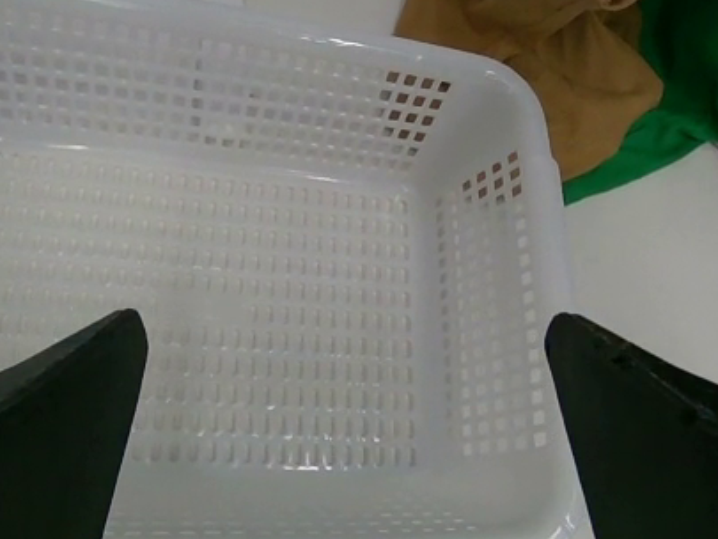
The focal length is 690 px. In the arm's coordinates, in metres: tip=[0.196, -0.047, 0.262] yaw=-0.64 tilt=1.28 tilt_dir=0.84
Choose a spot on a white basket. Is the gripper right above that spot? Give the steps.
White basket: at (32, 155)
Spot straight below the gripper: (226, 452)
Offset right in the picture ≈ -0.127 m
Offset up in the picture ≈ 0.162 m
Picture right, in the arm's axes = (cos(yaw), sin(yaw)) = (cos(-0.64), sin(-0.64)) = (0.802, -0.597)
Picture up, in the arm's axes = (-sin(yaw), cos(yaw)) = (0.597, 0.802)
Move = offset right × picture right + offset up × picture up = -0.127 × (0.802, -0.597) + 0.162 × (0.597, 0.802) = (-0.005, 0.206) m
Target = tip + move = (0.196, -0.047) + (-0.005, 0.206) = (0.191, 0.159) m
Distance to move = √((-0.005)² + 0.206²) = 0.206 m
Lined up (within 0.02 m)? 0.206 ≥ 0.02, so no
